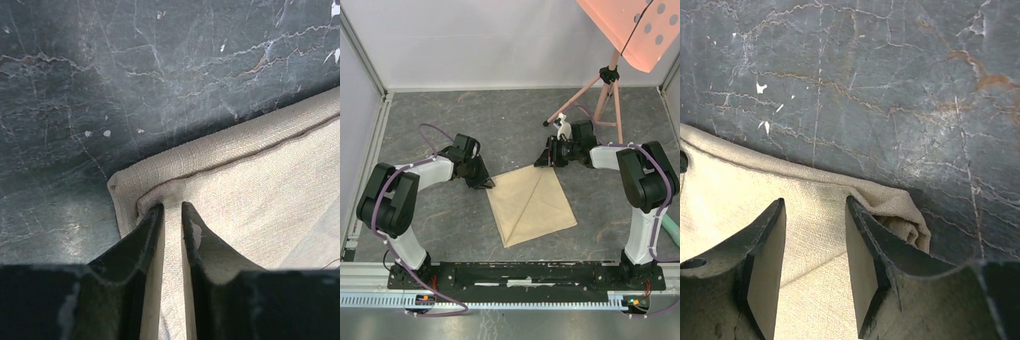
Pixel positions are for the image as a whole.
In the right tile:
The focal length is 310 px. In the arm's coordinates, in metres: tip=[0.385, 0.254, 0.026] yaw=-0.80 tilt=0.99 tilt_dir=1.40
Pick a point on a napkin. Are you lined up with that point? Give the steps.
Napkin: pixel (726, 192)
Where the gripper would land if it went straight down: (833, 200)
Offset right in the image ≈ -0.105 m
Offset up in the image ≈ -0.011 m (measured in the arm's xy plane; from this camera angle, the point appears above the landing spot)
Image right, in the arm's axes = (cos(yaw), sin(yaw)) = (cos(-0.80), sin(-0.80)) = (0.697, -0.717)
Image up, in the arm's axes = (-sin(yaw), cos(yaw)) = (0.717, 0.697)
Move = offset right × image right + offset up × image up = -0.105 × (0.697, -0.717) + (-0.011) × (0.717, 0.697) = (-0.081, 0.068) m
Goal = tip + move = (0.385, 0.254) + (-0.081, 0.068) = (0.304, 0.322) m
Distance to move = √((-0.081)² + 0.068²) = 0.106 m
Lined up (within 0.02 m)? 0.106 ≥ 0.02, so no
